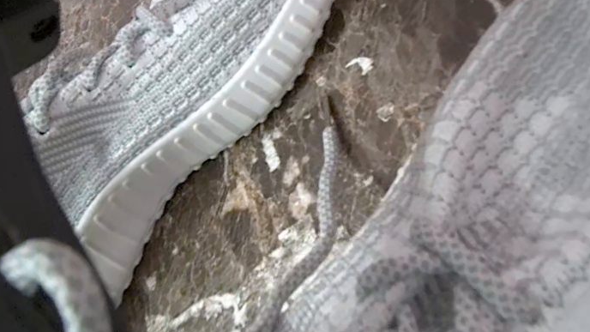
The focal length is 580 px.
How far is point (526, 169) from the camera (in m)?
0.131
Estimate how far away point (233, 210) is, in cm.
24.0
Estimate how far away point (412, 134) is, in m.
0.202
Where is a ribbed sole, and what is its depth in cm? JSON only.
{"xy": [118, 222], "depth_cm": 24.1}
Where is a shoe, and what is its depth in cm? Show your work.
Position in the image: (175, 90)
Edges: (135, 13), (263, 118)
Apparent span = √((263 - 135)² + (118 - 13)²) = 166 px
True span ≈ 6.7 cm
Depth = focal length × true span / apparent span = 580 × 6.7 / 166 = 23.4 cm
